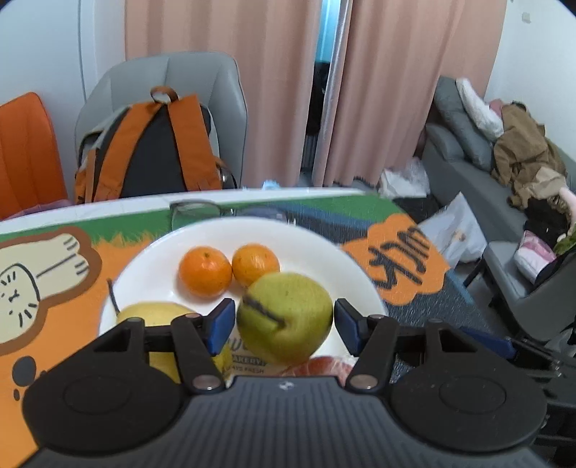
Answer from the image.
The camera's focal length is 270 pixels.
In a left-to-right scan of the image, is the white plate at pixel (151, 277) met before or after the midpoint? Before
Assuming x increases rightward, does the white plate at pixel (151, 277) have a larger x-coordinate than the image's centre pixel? No
